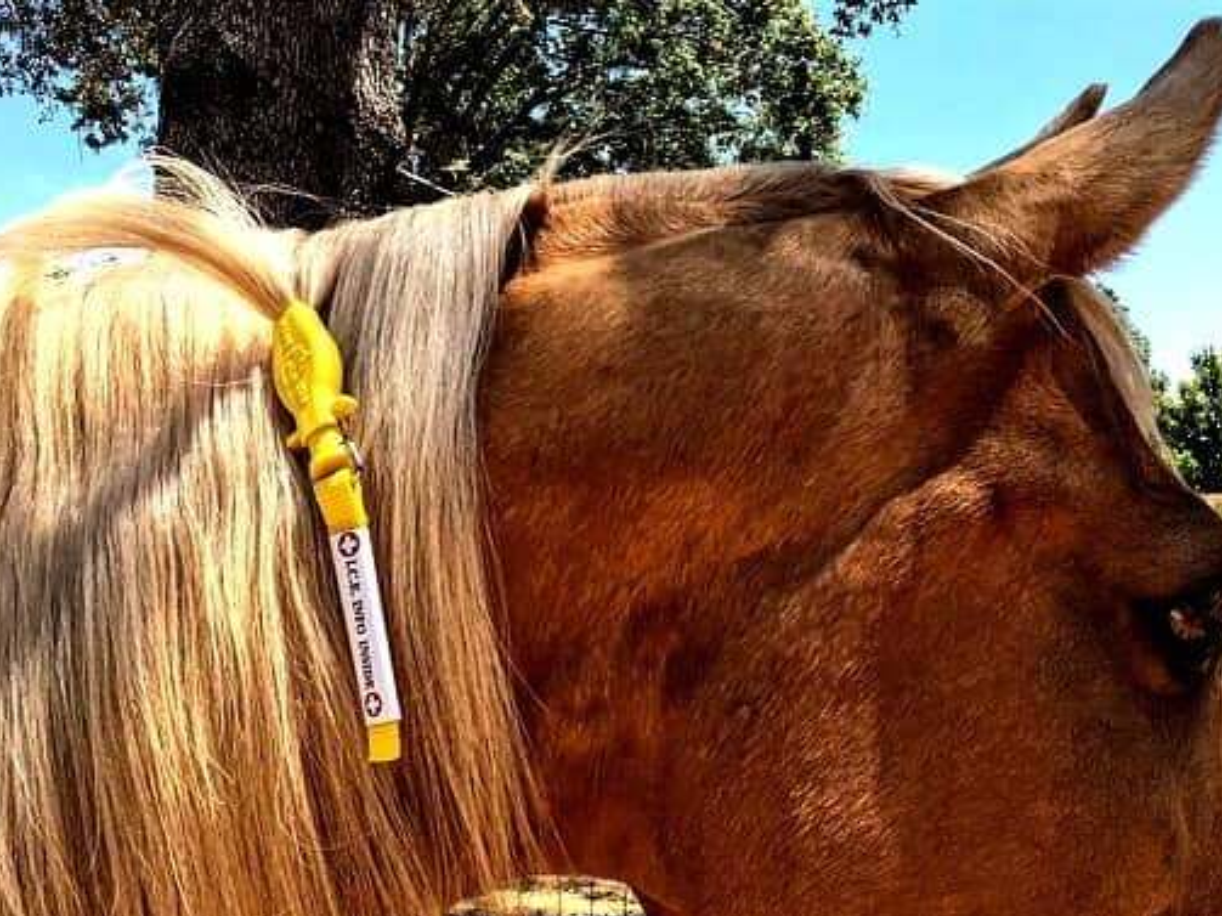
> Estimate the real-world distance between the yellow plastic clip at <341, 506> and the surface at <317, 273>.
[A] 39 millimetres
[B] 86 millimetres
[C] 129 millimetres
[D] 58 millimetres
C
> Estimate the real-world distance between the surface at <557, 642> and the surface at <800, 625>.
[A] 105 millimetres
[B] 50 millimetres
A
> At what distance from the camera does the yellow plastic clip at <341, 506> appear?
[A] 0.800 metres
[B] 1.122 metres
A
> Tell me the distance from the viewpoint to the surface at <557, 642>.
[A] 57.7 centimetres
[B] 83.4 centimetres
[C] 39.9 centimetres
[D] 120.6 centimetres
B
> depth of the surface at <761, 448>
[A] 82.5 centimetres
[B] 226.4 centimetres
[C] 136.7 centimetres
A
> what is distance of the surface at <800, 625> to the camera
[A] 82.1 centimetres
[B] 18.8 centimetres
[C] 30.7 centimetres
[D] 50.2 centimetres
A
